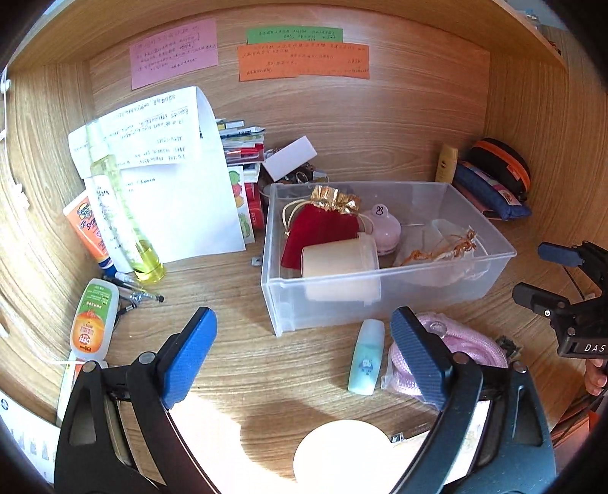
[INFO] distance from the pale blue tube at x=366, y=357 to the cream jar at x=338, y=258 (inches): 3
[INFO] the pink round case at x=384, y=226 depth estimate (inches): 10
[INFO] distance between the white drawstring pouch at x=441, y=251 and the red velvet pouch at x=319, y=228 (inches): 5
